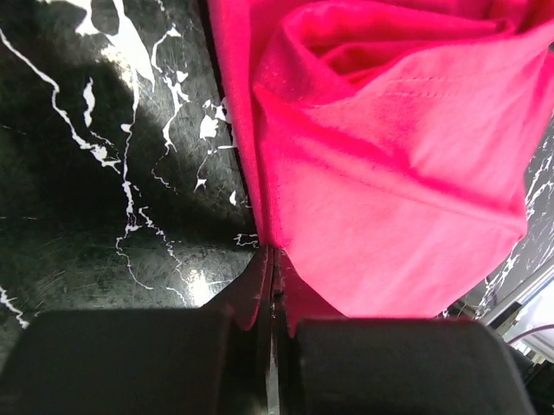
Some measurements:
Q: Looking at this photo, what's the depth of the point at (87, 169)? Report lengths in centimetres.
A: Around 9.8 centimetres
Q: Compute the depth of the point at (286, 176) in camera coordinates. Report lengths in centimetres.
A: Around 13.2 centimetres
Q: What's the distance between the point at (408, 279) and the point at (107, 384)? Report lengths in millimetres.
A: Around 208 millimetres
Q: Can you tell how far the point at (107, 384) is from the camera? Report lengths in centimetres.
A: Around 2.9 centimetres
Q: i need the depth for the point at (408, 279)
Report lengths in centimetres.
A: Around 21.2 centimetres
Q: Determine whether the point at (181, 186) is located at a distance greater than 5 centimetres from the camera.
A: Yes
